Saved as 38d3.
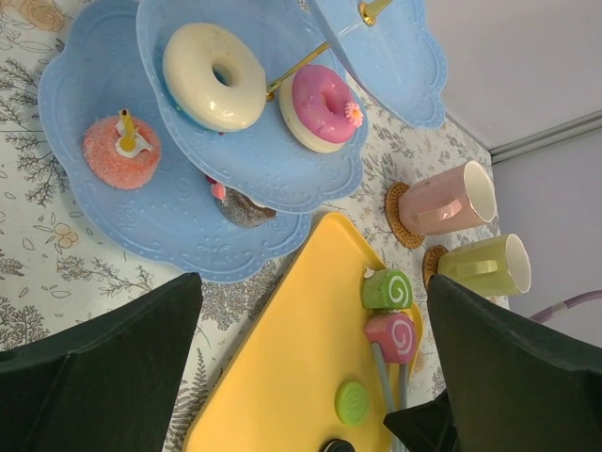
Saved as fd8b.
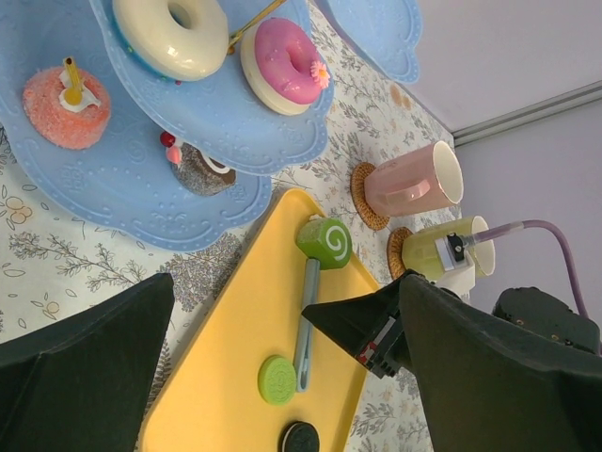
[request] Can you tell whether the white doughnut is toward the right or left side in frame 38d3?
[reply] left
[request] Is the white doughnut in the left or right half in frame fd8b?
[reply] left
